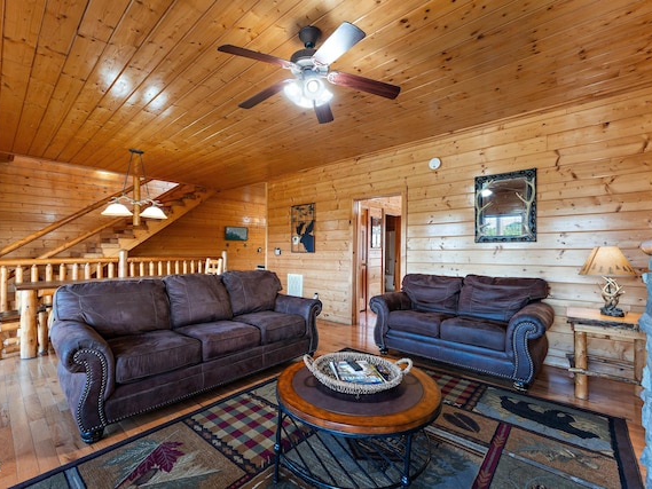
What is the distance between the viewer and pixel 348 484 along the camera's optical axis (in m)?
1.57

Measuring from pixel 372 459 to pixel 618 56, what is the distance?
3.26m

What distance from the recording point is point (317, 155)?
4.82 m

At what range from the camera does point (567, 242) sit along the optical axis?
10.6ft

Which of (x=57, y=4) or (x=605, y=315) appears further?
(x=605, y=315)

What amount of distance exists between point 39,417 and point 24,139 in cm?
369

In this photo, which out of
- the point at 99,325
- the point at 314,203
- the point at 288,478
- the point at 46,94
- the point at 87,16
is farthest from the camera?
the point at 314,203

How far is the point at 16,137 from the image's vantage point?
3.94 meters

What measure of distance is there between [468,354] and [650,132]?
8.31 ft

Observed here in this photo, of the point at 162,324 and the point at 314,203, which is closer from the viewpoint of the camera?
the point at 162,324

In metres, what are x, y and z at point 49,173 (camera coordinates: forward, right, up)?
(5.93, -5.32, 1.37)

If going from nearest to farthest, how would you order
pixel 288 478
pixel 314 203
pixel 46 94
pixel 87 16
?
pixel 288 478 < pixel 87 16 < pixel 46 94 < pixel 314 203

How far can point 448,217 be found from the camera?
4.02m

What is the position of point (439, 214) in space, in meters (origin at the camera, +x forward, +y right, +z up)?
(4.09, 1.45, 0.38)

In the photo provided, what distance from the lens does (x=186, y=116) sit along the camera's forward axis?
339 centimetres

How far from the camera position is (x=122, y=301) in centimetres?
253

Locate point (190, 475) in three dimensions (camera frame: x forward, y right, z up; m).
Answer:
(1.62, -0.70, -1.20)

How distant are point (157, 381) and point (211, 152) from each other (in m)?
3.44

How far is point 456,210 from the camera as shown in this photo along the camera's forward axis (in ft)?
13.0

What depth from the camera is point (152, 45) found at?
2213 millimetres

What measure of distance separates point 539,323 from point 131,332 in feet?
10.7

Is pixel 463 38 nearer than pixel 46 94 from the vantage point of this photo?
Yes

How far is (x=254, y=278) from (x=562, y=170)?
11.1 feet
